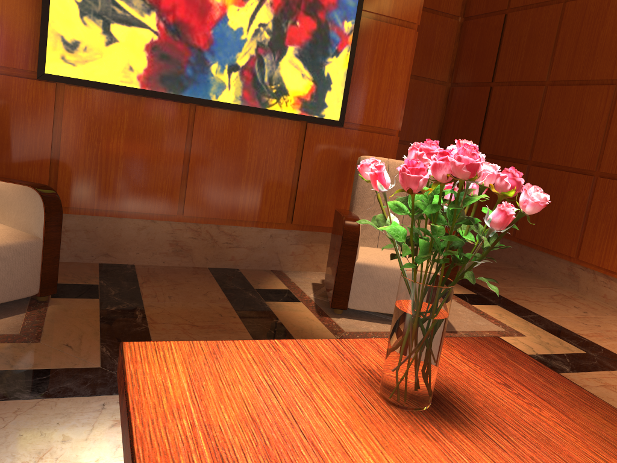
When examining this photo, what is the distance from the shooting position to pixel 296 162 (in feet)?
12.8

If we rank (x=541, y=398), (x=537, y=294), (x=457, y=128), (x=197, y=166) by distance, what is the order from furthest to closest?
1. (x=457, y=128)
2. (x=537, y=294)
3. (x=197, y=166)
4. (x=541, y=398)

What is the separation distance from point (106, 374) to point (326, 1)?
273cm

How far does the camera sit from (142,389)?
1086 millimetres

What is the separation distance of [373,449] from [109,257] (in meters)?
2.95

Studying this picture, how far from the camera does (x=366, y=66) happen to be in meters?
3.92

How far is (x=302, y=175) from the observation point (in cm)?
391

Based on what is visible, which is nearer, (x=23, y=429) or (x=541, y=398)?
(x=541, y=398)

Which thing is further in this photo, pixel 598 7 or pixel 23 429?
pixel 598 7

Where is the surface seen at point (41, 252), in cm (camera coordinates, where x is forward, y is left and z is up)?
(268, 134, -21)

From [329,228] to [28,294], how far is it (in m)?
2.14

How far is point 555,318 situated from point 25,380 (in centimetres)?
345

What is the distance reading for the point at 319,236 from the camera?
13.4 ft

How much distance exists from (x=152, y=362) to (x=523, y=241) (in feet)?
16.2

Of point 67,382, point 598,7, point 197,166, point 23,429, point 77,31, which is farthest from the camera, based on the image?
point 598,7

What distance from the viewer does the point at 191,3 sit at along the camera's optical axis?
3.34m

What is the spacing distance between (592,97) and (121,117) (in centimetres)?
403

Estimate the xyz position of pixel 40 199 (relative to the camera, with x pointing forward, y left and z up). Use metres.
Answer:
(2.66, 1.34, 0.05)

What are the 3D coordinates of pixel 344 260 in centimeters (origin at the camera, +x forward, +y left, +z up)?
(319, -22, -30)

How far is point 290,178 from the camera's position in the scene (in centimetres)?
388

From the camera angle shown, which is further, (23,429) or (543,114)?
(543,114)

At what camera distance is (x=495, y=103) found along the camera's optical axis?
5.97 metres

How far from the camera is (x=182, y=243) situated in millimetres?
3727
